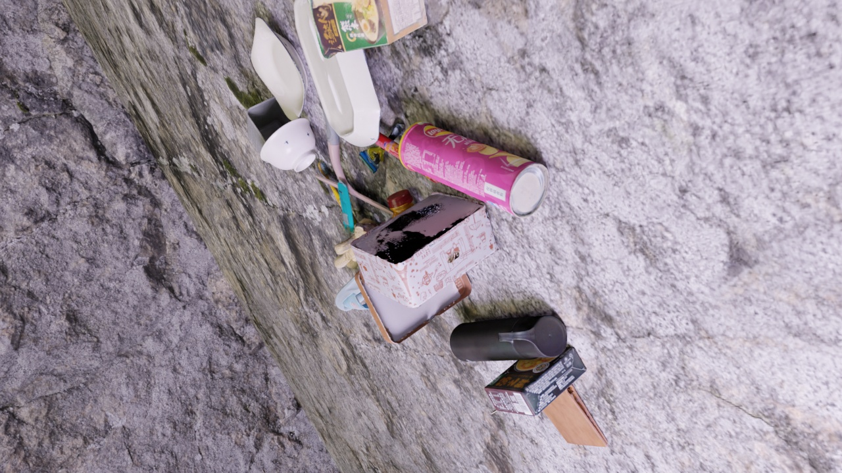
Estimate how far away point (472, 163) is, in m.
0.748
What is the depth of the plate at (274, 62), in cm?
111.7
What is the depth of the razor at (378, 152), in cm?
97.5
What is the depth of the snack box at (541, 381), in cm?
89.9
